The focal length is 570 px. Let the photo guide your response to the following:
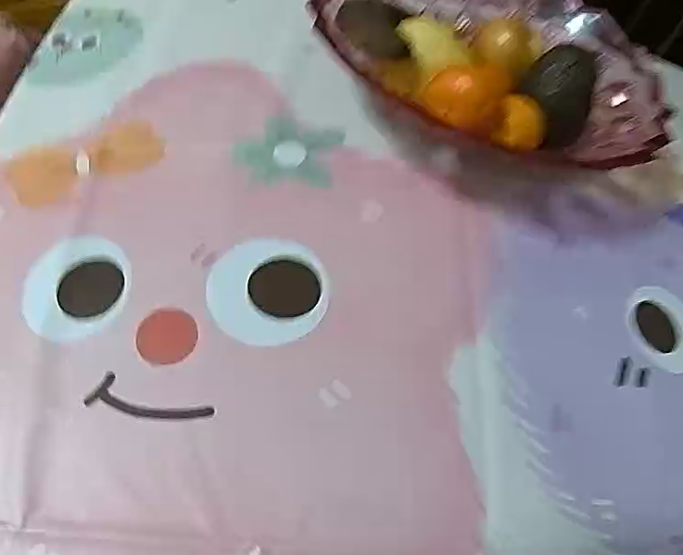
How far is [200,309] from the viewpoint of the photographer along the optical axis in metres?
0.303

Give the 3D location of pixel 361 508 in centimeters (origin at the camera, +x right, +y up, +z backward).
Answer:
(0.9, -10.9, -25.6)

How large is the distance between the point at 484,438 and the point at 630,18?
0.923 meters

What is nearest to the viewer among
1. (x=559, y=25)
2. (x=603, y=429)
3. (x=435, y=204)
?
(x=603, y=429)

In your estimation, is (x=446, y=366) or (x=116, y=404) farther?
(x=446, y=366)

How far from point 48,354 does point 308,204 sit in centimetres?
17.4

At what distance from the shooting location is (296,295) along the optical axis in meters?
0.315

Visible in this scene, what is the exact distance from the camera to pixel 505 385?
302 mm

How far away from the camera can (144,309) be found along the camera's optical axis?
299 mm

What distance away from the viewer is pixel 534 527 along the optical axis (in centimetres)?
26.1

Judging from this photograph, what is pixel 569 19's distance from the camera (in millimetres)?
447

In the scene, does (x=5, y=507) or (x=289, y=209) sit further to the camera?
(x=289, y=209)

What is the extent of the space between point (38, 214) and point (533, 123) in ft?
1.013

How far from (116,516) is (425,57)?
0.310 metres

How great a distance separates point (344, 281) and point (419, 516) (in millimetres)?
136

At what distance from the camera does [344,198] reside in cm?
35.7

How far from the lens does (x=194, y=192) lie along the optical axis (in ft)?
1.135

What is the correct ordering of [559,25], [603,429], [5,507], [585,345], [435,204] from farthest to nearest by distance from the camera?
1. [559,25]
2. [435,204]
3. [585,345]
4. [603,429]
5. [5,507]

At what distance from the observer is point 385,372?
29.7cm

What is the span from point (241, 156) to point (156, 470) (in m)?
0.205

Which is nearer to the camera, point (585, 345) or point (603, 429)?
point (603, 429)

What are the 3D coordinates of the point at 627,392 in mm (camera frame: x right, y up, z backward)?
(174, -64, -312)

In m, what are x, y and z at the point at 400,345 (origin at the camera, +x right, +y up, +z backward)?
(0.032, -0.037, -0.307)
